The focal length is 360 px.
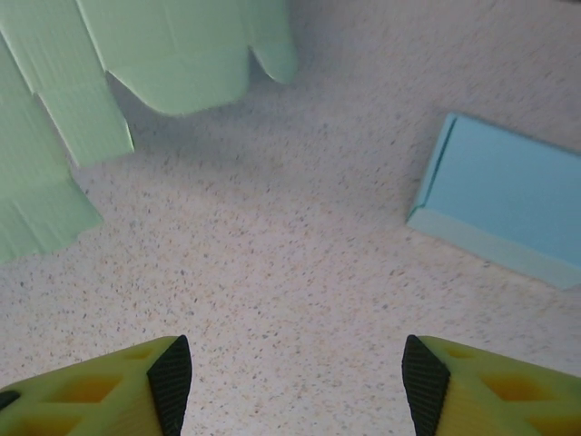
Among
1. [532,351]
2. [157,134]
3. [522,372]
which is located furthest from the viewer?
[157,134]

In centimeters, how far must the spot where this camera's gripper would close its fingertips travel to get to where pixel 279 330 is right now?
23.2

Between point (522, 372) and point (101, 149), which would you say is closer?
point (522, 372)

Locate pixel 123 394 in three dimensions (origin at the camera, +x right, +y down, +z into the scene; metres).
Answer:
(-0.030, 0.031, 0.062)

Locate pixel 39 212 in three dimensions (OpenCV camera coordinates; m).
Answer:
(-0.137, -0.005, 0.191)

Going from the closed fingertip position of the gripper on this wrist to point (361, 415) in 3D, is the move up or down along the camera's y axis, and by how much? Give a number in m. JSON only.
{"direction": "down", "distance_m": 0.126}

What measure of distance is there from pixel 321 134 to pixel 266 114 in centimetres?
6.4

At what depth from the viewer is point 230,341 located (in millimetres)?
314

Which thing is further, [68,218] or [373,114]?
[373,114]

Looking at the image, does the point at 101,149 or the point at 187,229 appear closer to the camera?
the point at 101,149

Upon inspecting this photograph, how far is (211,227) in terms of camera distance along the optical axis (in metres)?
0.347

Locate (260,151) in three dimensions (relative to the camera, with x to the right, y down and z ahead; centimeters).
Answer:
(-3.2, -7.3, 36.9)

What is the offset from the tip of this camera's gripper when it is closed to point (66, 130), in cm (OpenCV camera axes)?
(-12.3, -8.4, 9.7)

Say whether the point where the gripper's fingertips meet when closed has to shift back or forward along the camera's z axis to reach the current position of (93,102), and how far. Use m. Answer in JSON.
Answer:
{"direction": "forward", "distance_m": 0.101}

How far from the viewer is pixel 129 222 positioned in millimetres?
351

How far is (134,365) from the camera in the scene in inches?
2.86

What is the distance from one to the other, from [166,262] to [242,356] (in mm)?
113

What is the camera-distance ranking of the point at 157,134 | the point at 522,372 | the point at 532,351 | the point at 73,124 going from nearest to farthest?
the point at 522,372 < the point at 73,124 < the point at 532,351 < the point at 157,134

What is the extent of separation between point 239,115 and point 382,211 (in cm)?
18.2

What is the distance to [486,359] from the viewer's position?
74 millimetres

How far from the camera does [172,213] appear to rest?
1.158 feet

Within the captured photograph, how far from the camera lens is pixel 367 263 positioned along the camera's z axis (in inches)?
13.01

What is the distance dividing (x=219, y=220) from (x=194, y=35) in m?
0.177

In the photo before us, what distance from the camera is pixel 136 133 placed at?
382mm

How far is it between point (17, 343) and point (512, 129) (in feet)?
1.720

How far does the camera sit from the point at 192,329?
31.9 cm

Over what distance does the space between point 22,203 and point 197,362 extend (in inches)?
7.54
